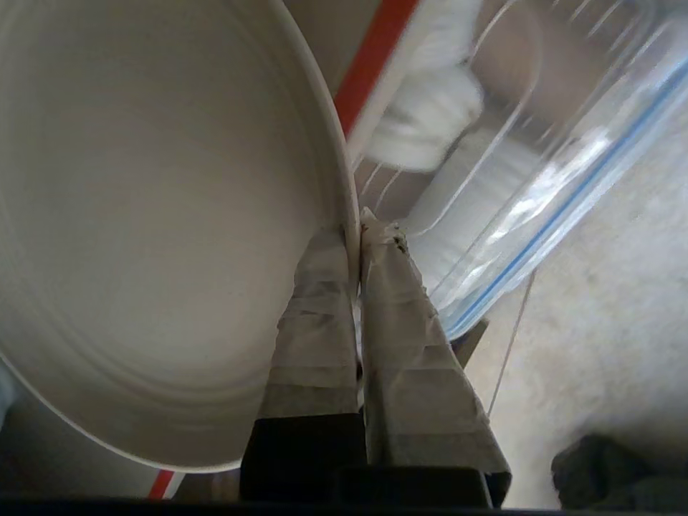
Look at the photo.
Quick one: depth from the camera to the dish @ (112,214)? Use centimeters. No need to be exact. 19 centimeters
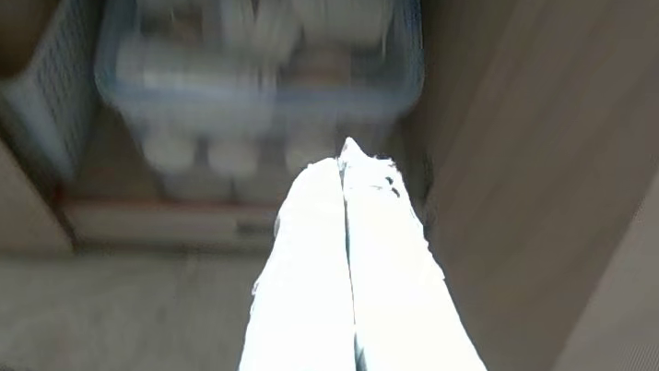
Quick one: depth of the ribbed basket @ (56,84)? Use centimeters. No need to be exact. 62 centimeters
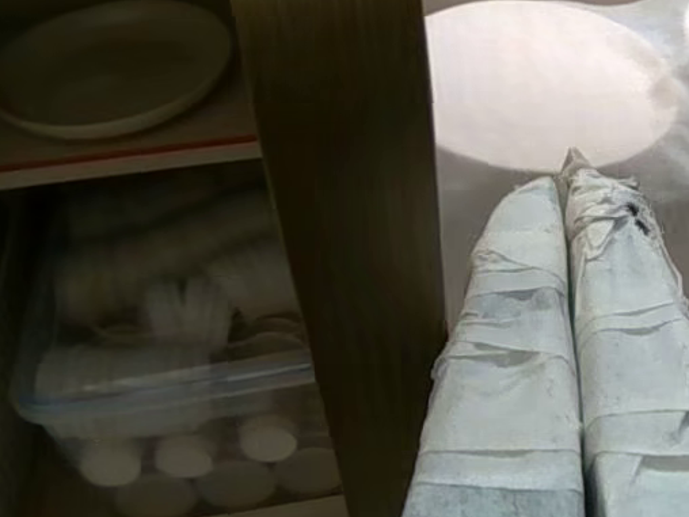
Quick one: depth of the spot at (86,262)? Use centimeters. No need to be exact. 96 centimeters
